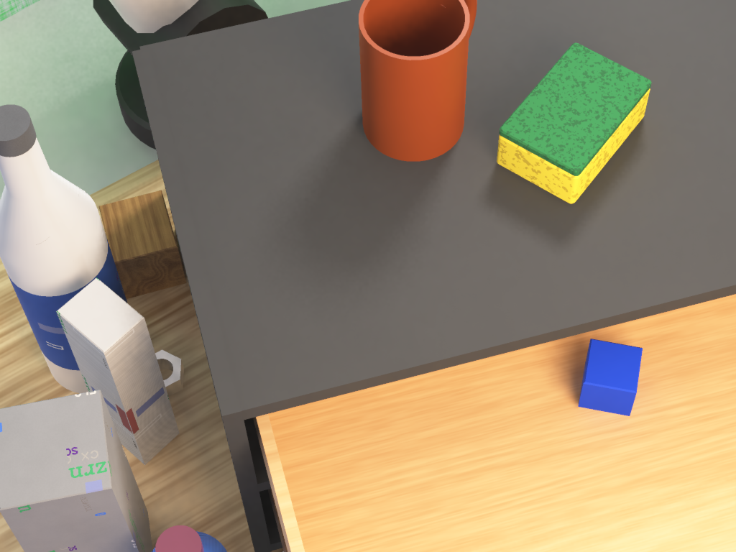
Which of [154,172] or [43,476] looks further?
[154,172]

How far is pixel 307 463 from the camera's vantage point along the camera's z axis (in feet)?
3.160

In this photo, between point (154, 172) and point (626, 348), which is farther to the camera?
point (154, 172)

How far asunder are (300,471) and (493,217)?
21.7cm

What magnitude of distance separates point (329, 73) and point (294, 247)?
152 mm

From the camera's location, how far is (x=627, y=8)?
1.040m

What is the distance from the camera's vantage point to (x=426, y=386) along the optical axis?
99.3 cm

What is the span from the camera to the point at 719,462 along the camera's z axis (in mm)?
957

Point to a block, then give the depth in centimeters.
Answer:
[610,377], 95.3 centimeters

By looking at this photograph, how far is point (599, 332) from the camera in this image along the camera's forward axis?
3.326 ft

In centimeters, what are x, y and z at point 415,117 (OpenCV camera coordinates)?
(3.1, -10.5, 92.8)

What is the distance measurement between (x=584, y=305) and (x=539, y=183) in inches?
3.80

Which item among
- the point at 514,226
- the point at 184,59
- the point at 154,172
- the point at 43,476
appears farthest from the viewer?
the point at 154,172

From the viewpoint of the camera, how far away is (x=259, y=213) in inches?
37.29

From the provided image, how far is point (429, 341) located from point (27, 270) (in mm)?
296

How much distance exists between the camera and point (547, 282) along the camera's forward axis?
2.994ft

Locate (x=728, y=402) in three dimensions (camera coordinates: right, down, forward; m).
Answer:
(0.251, 0.088, 0.981)

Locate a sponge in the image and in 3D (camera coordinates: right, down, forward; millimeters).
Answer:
(573, 122), at (136, -102, 935)

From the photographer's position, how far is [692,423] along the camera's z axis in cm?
97.3
